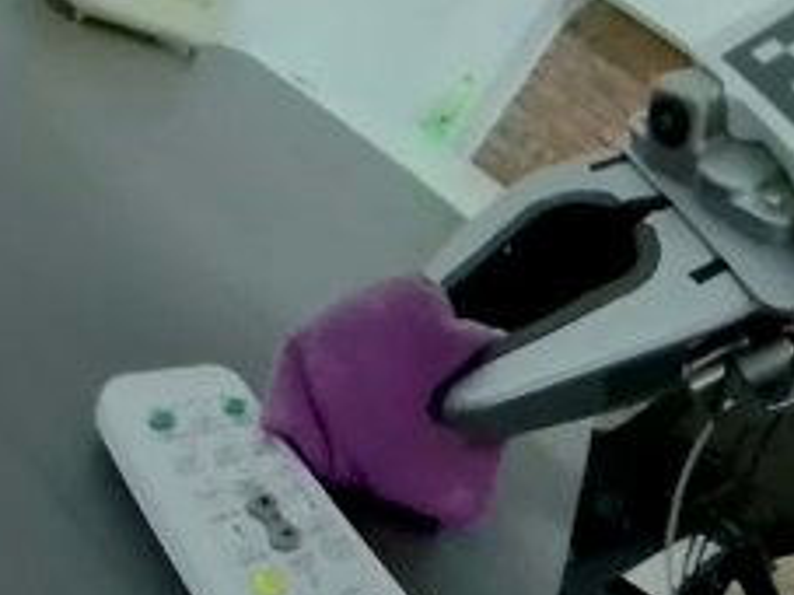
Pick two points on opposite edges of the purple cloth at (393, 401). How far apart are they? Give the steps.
Physical span ≈ 7.0 cm
Edge pixels: (360, 490), (438, 287)
Apparent span = √((438 - 360)² + (490 - 287)²) = 217 px
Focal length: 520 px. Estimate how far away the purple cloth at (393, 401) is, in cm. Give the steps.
Depth = focal length × physical span / apparent span = 520 × 7.0 / 217 = 16.8 cm
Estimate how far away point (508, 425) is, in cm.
15.8
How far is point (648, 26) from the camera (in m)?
1.351
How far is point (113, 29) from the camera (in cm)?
50.3
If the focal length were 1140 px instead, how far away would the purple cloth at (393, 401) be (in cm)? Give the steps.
Depth = focal length × physical span / apparent span = 1140 × 7.0 / 217 = 36.8 cm
